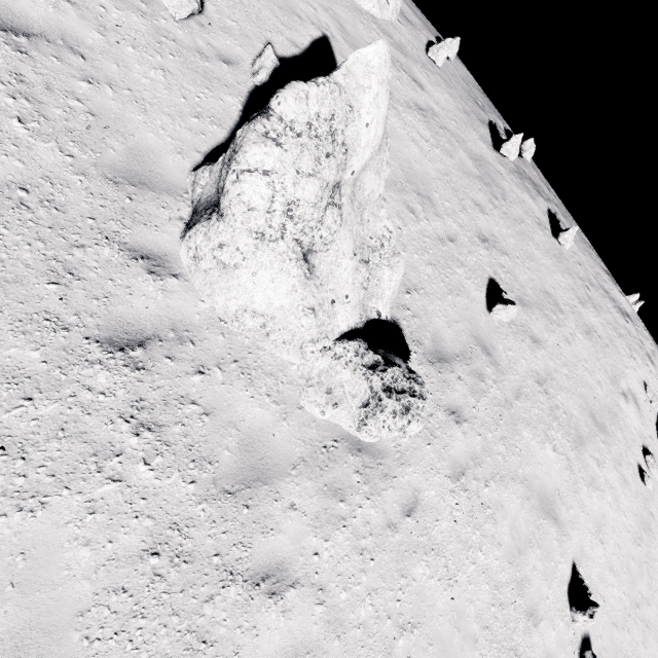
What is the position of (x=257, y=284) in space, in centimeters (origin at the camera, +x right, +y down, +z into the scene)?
(-90, -56, 412)

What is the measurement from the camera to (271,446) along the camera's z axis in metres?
4.36

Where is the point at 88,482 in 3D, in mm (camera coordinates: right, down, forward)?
(-2336, 1496, 3201)

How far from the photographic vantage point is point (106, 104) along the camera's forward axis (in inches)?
173

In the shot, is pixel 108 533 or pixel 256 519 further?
pixel 256 519

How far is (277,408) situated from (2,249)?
3.45 meters

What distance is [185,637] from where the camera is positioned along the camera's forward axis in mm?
3303

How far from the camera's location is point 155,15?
5270mm

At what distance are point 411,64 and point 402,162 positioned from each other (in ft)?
14.9

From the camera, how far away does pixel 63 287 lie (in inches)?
140

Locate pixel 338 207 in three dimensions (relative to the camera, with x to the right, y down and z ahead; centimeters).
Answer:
(13, -167, 450)

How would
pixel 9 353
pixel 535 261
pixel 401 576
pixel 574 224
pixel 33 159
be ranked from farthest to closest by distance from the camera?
pixel 574 224
pixel 535 261
pixel 401 576
pixel 33 159
pixel 9 353

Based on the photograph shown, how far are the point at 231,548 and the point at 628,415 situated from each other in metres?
14.4

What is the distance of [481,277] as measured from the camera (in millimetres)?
8414

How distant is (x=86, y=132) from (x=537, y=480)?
10.4 metres

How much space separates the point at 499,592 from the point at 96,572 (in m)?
6.55

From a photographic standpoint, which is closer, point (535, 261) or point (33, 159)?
point (33, 159)

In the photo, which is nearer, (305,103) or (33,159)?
(305,103)

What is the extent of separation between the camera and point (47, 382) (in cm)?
325

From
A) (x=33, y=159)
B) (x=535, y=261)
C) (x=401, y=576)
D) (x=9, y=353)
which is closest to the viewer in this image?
(x=9, y=353)

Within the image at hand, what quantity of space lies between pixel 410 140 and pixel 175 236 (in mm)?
6758

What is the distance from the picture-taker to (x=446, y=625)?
515cm

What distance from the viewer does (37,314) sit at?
336 centimetres
